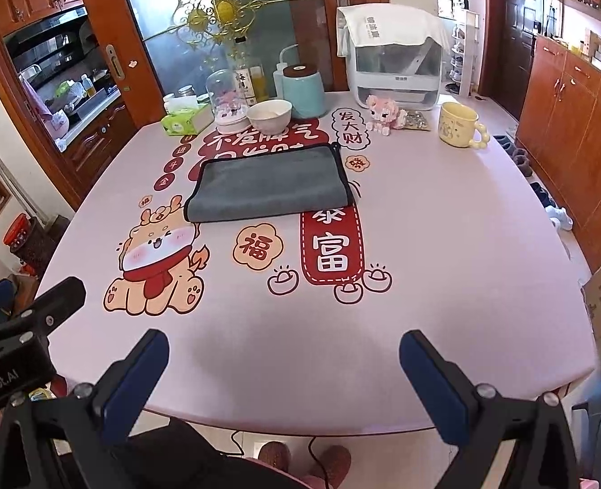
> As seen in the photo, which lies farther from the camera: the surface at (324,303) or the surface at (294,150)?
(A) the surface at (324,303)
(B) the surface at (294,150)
B
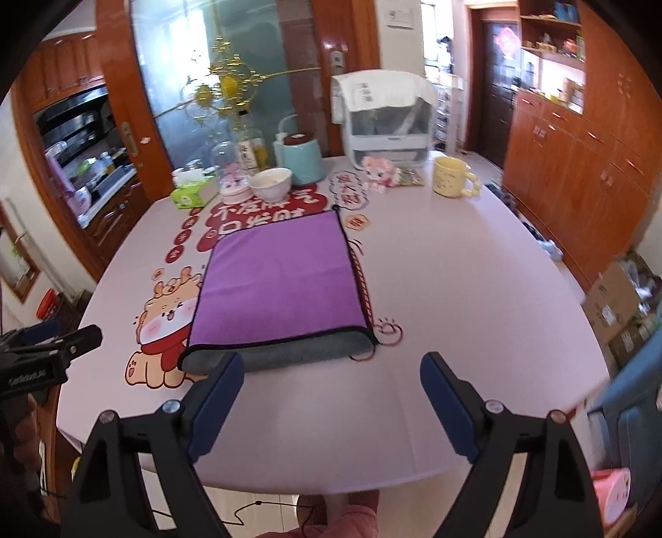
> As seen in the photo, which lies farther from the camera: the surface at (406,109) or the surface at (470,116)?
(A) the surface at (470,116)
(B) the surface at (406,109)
A
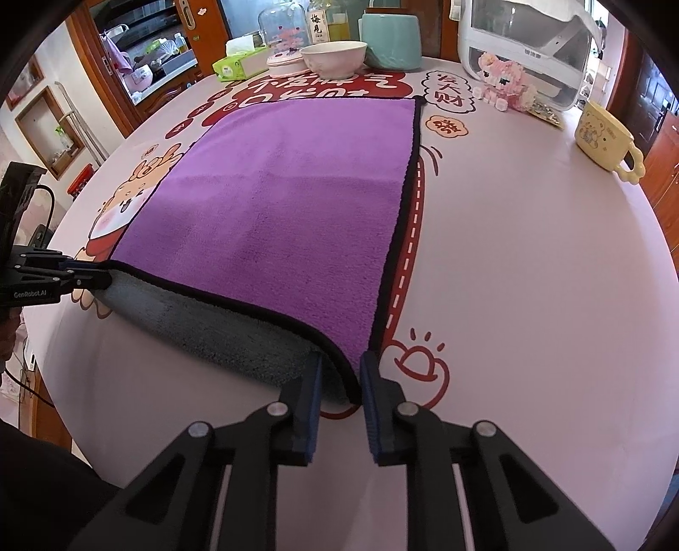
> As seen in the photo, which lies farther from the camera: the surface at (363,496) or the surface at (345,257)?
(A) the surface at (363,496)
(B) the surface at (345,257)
B
